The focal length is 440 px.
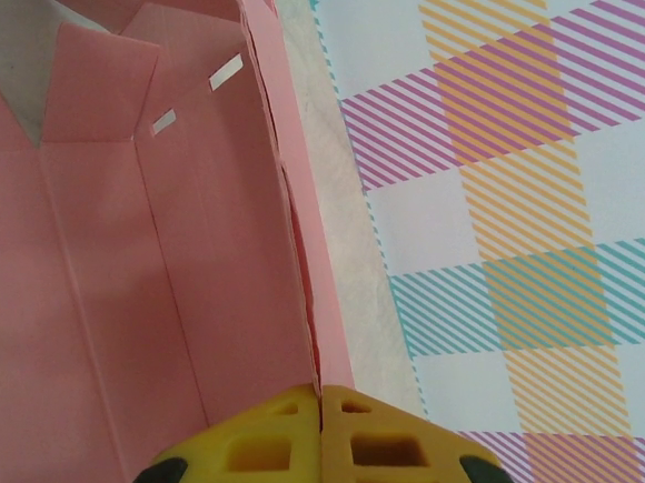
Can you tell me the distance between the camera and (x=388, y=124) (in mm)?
390

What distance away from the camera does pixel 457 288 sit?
0.40m

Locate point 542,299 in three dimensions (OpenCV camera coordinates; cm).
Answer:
(18.6, 4.9, 37.2)

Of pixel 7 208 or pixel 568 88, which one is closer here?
pixel 7 208

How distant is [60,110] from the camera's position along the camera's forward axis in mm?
152

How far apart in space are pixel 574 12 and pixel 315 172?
0.21 meters

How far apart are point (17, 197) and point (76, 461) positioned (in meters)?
0.09

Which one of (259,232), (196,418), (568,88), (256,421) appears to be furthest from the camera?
(568,88)

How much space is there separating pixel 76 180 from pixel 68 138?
0.02m

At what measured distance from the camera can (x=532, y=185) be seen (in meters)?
0.35

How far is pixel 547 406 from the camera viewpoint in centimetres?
39.5

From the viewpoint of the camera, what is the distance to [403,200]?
0.40m

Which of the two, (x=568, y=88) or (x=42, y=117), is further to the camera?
(x=568, y=88)

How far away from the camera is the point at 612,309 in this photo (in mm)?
349

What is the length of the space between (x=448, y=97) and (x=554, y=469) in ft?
1.17

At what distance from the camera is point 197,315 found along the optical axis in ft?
0.58

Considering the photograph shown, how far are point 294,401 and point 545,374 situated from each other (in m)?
0.38

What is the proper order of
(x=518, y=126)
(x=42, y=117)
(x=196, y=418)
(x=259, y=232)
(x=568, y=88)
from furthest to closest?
(x=518, y=126) > (x=568, y=88) > (x=196, y=418) > (x=42, y=117) > (x=259, y=232)

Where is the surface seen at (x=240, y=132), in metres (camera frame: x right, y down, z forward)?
(-0.026, -0.035, 0.139)

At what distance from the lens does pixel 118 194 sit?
17.5 centimetres

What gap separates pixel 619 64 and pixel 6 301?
1.241 ft

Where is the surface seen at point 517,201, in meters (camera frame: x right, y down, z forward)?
(0.160, -0.033, 0.360)
